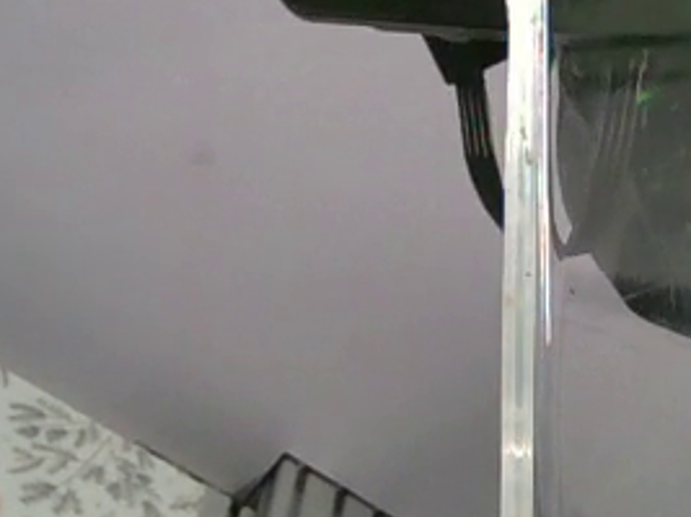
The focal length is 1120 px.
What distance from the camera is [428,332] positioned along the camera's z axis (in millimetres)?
726

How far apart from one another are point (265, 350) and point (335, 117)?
162 millimetres

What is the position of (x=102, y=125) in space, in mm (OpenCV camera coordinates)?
(-141, -80, 685)

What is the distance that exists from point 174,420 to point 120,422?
4.4cm

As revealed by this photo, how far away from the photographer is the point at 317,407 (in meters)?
0.752

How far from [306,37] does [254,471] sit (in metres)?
0.296

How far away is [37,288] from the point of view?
2.393 feet

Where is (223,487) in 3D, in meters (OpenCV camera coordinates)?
(-0.078, 0.152, 0.779)

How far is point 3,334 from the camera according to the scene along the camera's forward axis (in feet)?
2.307

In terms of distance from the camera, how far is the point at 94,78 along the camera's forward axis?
67.5cm

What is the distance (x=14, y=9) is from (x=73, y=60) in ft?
0.141

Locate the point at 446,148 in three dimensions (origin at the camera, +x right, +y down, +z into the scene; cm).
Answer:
(6.3, -6.7, 67.6)

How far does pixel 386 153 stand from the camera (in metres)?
0.681

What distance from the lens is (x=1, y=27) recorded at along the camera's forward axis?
2.187 ft

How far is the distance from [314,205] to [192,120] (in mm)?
89

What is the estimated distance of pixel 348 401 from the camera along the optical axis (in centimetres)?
75.0

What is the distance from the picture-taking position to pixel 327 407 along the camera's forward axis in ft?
2.466
